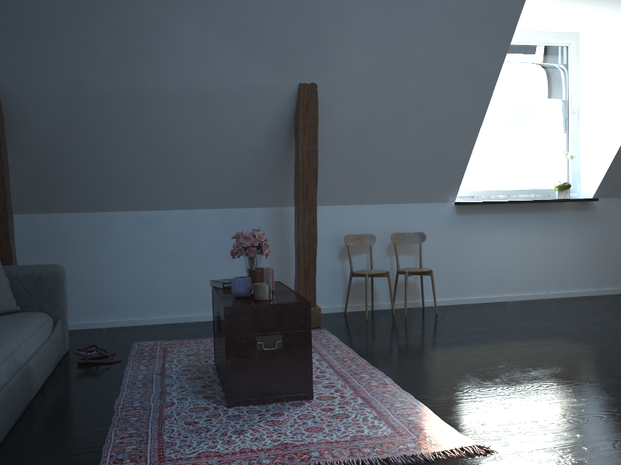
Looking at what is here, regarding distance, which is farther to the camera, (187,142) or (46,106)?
(187,142)

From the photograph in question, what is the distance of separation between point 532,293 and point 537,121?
17.1 m

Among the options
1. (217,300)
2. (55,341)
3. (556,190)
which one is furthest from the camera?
(556,190)

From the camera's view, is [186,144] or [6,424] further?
[186,144]

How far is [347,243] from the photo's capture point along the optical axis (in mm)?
5541

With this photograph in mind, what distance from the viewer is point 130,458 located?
97.6 inches

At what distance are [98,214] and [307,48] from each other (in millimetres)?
2172

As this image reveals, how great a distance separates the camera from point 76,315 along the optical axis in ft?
17.2

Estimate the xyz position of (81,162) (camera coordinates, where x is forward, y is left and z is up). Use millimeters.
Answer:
(4904, 1737, 531)

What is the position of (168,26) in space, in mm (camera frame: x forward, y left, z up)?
(4305, 944, 1374)

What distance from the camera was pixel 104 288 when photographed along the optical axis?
5287 mm

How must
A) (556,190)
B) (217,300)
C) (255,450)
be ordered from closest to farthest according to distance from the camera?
(255,450)
(217,300)
(556,190)

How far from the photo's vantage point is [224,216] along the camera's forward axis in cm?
548

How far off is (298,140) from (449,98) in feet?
4.19

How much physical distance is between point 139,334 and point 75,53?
2098 millimetres

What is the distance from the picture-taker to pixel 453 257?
5.94 m

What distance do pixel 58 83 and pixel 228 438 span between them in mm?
2934

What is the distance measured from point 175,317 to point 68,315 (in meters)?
0.85

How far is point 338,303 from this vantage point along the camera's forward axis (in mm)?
5721

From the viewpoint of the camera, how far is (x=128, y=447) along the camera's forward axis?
2586 millimetres

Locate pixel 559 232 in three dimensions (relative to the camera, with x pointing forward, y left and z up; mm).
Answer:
(6164, -2396, 3)

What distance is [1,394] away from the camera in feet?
8.93
